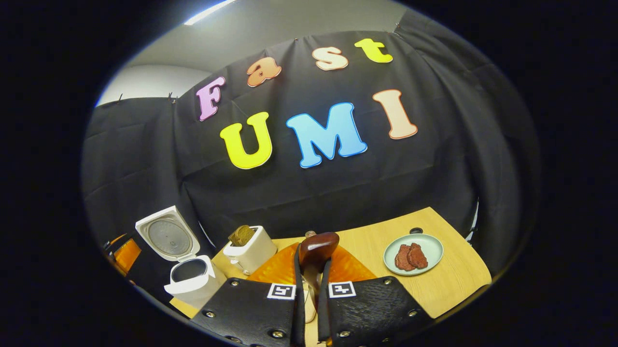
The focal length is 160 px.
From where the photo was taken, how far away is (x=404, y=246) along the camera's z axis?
1.262 feet

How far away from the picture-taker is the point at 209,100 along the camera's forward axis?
0.740m

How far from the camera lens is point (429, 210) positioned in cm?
51.8

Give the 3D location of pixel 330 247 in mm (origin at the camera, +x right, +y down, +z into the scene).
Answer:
(14, 56, 97)

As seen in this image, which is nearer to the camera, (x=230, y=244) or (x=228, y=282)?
(x=228, y=282)

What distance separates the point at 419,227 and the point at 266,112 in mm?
922

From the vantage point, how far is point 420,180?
640mm

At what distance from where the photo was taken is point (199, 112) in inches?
29.19

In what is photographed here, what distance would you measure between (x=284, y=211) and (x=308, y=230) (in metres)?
0.176

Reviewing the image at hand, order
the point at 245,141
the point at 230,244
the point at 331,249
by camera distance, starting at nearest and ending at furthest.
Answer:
1. the point at 331,249
2. the point at 230,244
3. the point at 245,141

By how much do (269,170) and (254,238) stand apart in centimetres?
40.1

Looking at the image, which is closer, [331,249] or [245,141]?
[331,249]

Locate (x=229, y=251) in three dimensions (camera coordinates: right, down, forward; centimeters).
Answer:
(-29.1, 30.7, 43.8)

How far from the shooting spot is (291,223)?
2.635 feet

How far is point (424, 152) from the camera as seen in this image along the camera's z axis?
614mm

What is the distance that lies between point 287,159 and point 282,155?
0.035m

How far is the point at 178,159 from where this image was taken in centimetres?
75.7

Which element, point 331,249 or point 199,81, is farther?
point 199,81

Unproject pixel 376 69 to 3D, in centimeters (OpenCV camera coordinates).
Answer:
(35.7, -65.4, 58.4)

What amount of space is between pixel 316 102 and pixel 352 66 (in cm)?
33.8

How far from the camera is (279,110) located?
71.4 centimetres

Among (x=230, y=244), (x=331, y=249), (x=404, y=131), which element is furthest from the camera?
(x=404, y=131)

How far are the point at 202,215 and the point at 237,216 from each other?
0.301m
